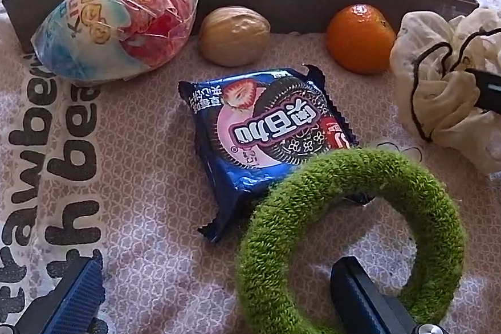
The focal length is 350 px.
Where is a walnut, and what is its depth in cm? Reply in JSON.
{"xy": [234, 35], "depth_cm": 15.3}
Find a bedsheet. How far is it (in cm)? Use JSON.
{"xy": [134, 209], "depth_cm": 13.3}
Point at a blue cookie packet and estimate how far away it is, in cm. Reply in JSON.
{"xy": [265, 141], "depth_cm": 12.6}
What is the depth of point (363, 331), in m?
0.084
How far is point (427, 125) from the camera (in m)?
0.138
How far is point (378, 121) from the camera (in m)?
0.158
